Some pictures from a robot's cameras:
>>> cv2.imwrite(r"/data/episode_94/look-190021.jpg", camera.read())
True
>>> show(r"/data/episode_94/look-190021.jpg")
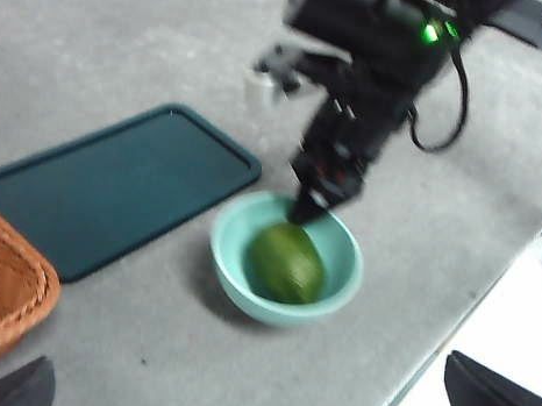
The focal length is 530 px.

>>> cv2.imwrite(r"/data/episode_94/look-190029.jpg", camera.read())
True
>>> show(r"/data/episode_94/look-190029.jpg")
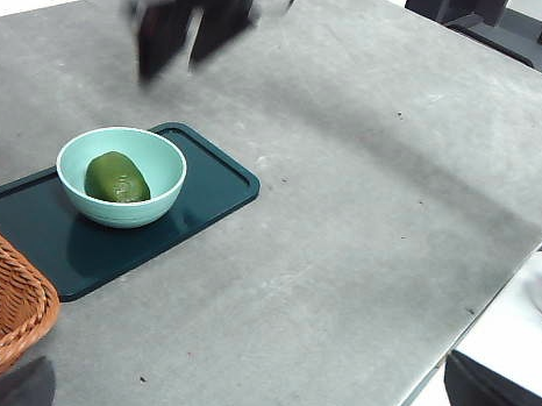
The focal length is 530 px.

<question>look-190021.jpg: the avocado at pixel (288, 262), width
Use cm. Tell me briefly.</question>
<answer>Something like 5.8 centimeters.</answer>
